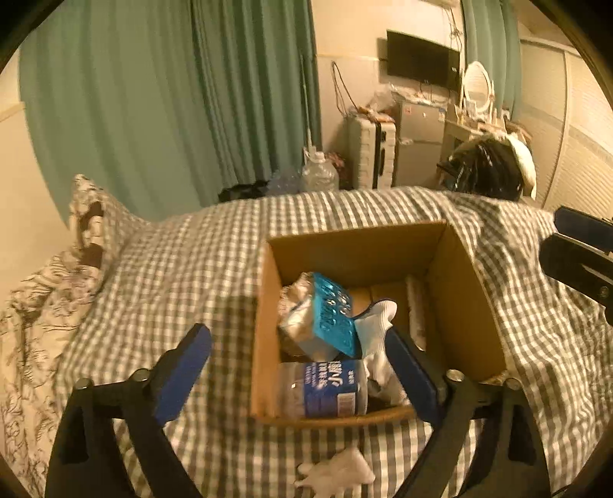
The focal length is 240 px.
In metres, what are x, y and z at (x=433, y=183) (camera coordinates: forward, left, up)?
(1.655, -1.135, 0.656)

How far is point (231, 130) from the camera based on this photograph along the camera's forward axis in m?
1.78

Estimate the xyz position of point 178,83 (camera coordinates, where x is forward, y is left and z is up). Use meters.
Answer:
(1.057, 0.775, 1.163)

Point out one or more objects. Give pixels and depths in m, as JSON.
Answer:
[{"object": "grey checked bed cover", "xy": [172, 276], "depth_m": 0.370}, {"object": "open cardboard box", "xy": [471, 291], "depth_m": 0.197}, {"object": "teal blister pack", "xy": [333, 314], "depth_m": 0.254}, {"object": "blue label", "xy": [325, 389], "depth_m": 0.193}]

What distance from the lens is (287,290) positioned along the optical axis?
0.30 meters

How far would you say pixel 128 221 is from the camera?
0.49 m

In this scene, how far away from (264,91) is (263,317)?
6.629 ft

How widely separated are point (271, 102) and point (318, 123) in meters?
0.44

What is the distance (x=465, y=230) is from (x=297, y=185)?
4.585 ft

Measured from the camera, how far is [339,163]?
5.505 feet

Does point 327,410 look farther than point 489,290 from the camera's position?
No

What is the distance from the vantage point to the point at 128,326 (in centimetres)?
29.7

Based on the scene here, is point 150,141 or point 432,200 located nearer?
point 432,200

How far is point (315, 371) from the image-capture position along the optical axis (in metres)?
0.21

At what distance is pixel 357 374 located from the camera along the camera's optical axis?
0.20 meters

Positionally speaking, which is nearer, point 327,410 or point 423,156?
point 327,410

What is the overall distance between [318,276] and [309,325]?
0.231 ft

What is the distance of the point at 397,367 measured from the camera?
93mm
